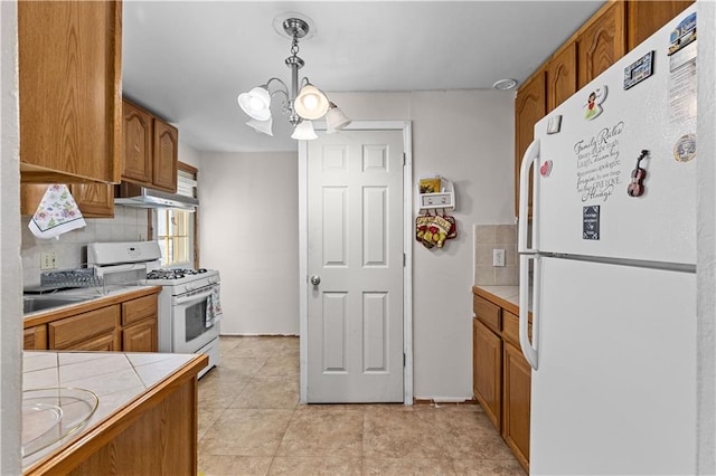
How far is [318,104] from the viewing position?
170cm

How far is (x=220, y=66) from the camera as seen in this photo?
2.35 metres

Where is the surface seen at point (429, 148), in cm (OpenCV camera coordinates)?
(53, -67, 273)

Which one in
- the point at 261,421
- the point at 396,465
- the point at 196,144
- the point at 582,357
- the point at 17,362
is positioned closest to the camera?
the point at 17,362

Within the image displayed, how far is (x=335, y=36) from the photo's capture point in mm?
1973

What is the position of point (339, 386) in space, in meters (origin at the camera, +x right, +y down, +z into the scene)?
(-0.14, 1.11, 2.75)

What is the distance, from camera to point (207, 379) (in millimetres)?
3264

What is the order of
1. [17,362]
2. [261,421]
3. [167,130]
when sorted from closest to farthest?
1. [17,362]
2. [261,421]
3. [167,130]

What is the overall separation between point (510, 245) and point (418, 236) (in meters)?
0.68

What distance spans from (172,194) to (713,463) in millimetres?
3537

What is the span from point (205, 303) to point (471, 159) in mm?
2637

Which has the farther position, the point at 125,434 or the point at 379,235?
the point at 379,235

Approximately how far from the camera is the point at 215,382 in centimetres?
319

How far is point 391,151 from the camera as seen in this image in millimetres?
2750

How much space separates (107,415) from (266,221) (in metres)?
4.00

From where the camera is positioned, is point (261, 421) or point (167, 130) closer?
point (261, 421)

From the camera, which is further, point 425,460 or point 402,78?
point 402,78

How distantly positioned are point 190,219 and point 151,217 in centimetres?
78

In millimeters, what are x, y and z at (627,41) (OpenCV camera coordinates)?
(1107, -808, 1512)

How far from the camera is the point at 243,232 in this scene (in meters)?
4.67

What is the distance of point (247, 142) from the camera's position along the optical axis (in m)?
4.20

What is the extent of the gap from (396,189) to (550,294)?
66.7 inches

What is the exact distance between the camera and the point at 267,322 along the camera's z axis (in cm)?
467
